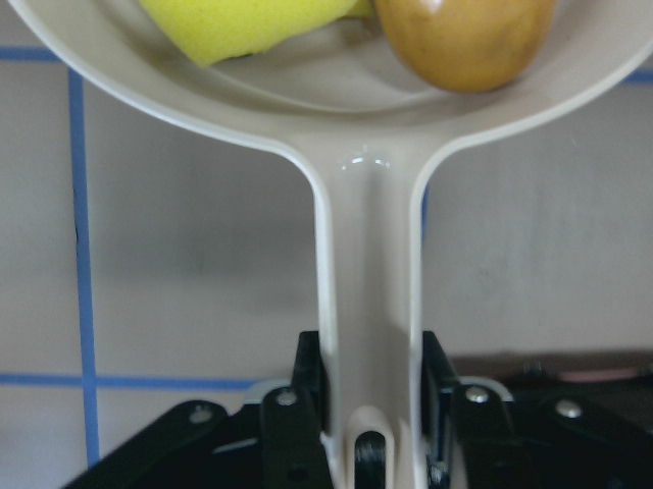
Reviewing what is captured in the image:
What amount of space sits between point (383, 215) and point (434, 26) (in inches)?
2.55

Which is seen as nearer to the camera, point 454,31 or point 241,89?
point 454,31

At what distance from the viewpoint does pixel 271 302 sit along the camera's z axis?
343 millimetres

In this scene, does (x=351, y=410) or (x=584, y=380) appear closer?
(x=351, y=410)

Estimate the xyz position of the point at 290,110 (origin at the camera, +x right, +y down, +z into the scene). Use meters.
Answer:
(-0.016, -0.048, 0.174)

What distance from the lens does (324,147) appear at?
14.0 centimetres

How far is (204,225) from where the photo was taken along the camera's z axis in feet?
1.096

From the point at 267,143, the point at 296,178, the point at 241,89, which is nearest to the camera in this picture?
the point at 267,143

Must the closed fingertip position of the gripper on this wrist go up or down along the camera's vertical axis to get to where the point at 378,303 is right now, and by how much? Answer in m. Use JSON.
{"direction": "up", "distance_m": 0.020}

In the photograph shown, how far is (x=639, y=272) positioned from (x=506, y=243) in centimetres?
10.0

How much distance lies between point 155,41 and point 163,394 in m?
0.266

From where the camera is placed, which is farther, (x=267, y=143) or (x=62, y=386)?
(x=62, y=386)

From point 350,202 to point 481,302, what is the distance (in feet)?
0.765

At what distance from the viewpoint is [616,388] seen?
1.109ft

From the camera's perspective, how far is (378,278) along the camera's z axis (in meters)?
0.146

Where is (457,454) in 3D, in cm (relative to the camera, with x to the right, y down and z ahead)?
(2.4, 4.2, 9.4)

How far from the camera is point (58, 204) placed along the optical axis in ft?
1.085

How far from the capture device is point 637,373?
0.343 m

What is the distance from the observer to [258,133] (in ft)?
0.449

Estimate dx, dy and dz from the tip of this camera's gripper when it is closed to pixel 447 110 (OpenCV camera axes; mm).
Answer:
(29, -86, 12)

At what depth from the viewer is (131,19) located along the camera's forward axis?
0.168m

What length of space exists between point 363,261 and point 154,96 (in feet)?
0.259

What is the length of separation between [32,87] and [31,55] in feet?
0.067

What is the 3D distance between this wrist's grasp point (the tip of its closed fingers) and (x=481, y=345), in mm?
217

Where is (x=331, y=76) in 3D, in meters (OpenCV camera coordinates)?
(-0.001, -0.064, 0.182)

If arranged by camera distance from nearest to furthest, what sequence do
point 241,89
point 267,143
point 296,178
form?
point 267,143 → point 241,89 → point 296,178

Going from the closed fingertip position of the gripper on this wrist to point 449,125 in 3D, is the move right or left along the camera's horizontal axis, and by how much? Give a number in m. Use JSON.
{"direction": "right", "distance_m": 0.024}
